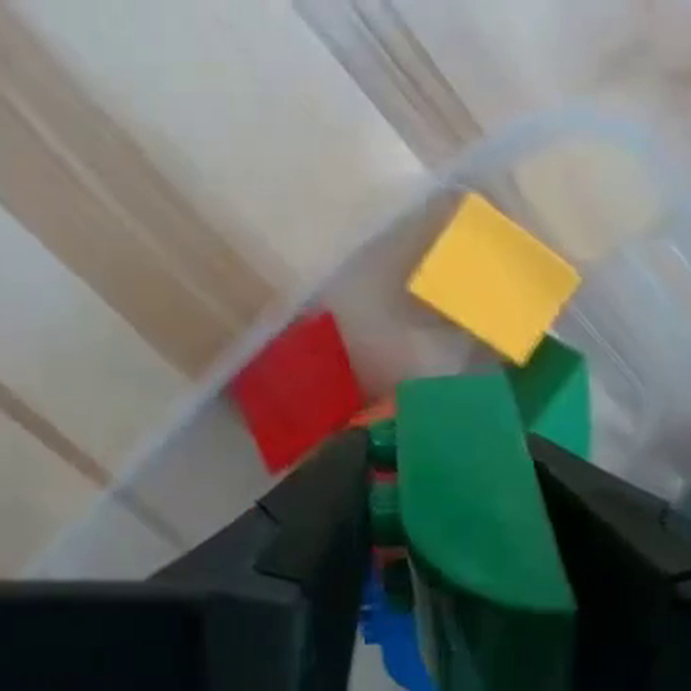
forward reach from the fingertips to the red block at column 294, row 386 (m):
0.066
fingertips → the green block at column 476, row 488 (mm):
25
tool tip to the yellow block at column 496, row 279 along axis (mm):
65
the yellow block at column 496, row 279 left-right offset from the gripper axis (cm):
right by 1.7
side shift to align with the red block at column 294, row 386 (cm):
left by 3.8
